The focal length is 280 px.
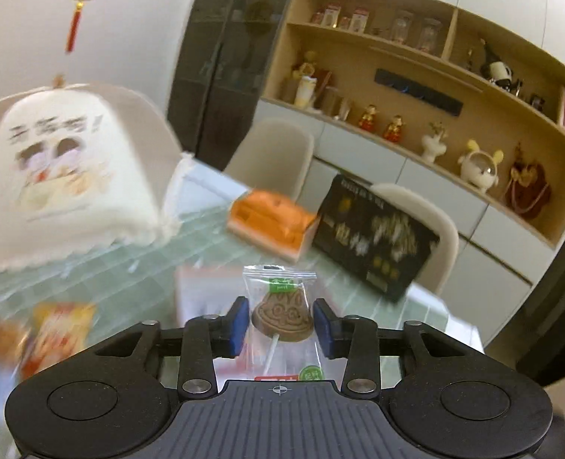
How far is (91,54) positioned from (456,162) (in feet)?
7.052

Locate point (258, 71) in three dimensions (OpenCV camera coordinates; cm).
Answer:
(-13.6, -90.0, 140.7)

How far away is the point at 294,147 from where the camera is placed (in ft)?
4.229

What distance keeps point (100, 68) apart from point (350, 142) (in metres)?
1.574

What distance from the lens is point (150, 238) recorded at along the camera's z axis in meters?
0.441

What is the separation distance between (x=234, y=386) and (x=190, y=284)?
28.2cm

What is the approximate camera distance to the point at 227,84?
1.532 metres

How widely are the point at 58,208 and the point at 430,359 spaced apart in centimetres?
48.4

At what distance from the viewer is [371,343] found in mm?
78

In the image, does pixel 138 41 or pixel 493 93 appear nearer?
pixel 493 93

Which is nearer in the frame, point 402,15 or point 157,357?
point 157,357

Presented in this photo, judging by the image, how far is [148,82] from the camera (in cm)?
159.8

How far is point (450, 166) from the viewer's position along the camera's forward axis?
118.3cm

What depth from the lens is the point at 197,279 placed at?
327mm

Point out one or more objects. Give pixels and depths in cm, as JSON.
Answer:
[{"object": "pink box", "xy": [203, 290], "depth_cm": 33.4}, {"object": "lollipop", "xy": [282, 317], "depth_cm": 14.8}]

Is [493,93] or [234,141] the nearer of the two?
[493,93]

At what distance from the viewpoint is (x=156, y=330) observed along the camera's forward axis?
0.081 metres

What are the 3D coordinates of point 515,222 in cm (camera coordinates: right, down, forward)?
(100.3, -4.1, 89.3)
